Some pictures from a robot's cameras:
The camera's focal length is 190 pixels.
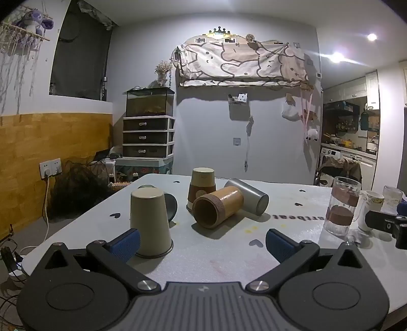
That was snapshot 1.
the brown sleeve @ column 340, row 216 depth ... 34.1 centimetres
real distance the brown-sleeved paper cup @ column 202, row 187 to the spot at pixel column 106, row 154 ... 113.3 centimetres
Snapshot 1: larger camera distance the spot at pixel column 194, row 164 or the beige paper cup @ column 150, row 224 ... the spot at pixel column 194, row 164
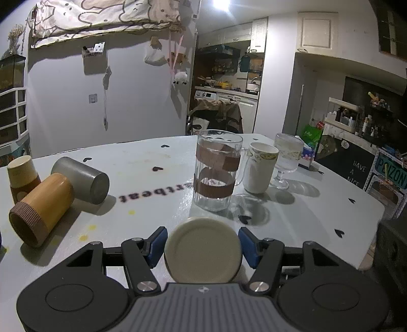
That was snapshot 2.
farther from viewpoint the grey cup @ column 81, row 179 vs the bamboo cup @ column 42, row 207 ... the grey cup
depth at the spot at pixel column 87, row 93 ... 86.5 centimetres
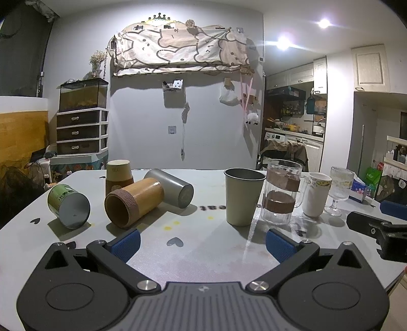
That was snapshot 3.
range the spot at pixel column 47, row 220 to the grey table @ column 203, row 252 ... 34.3 centimetres
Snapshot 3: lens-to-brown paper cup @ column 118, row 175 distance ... 37.8 centimetres
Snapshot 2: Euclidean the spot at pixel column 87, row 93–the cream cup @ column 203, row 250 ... 116.3 centimetres
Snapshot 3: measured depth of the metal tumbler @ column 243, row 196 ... 33.6 centimetres
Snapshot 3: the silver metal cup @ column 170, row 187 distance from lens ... 40.6 centimetres
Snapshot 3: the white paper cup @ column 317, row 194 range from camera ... 37.5 centimetres
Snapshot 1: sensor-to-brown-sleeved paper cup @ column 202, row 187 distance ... 45.4 centimetres
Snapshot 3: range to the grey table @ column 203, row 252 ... 28.5 centimetres
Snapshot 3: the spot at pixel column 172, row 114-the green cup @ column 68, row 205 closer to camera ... the green cup @ column 68, row 205
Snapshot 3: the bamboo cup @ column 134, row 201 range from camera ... 31.7 centimetres
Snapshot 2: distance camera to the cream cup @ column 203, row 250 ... 11.6 centimetres
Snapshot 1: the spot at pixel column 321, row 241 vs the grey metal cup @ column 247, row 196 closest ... the spot at pixel column 321, row 241
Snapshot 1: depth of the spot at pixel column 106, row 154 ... 129.2 centimetres
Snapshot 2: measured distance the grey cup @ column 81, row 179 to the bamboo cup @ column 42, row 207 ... 9.1 centimetres
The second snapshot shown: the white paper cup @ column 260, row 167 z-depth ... 35.1 centimetres
